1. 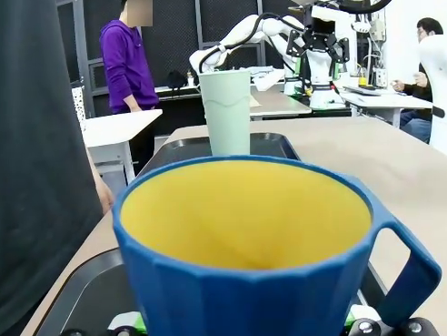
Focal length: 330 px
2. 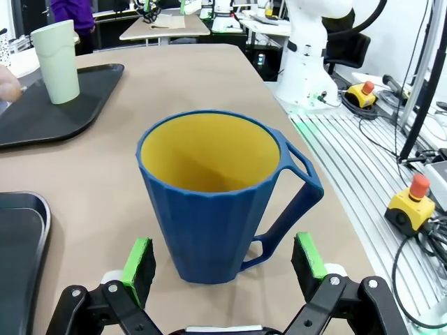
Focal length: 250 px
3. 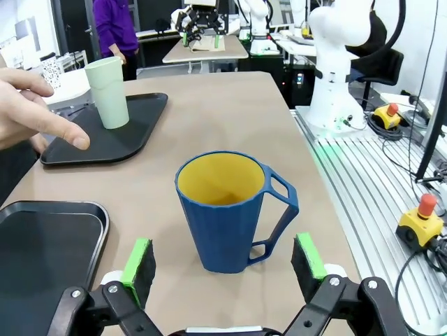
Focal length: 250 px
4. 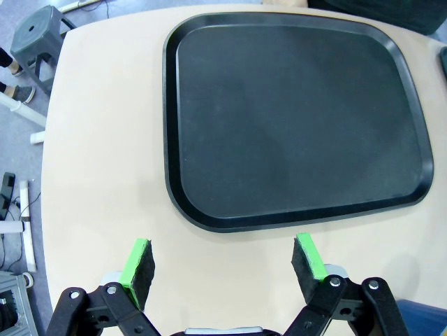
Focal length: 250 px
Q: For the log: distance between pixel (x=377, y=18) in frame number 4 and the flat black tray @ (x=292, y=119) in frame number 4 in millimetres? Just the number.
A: 310
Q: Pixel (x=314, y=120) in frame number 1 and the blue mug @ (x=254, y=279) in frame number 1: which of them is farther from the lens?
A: pixel (x=314, y=120) in frame number 1
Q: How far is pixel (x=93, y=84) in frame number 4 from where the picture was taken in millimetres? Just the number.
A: 279
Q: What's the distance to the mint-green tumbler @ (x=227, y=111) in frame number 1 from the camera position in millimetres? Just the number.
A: 529
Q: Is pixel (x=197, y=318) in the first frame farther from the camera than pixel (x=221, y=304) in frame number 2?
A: No
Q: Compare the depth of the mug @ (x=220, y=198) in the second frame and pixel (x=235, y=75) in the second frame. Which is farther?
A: pixel (x=235, y=75) in the second frame
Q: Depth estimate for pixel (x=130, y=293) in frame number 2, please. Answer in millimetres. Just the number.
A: 95
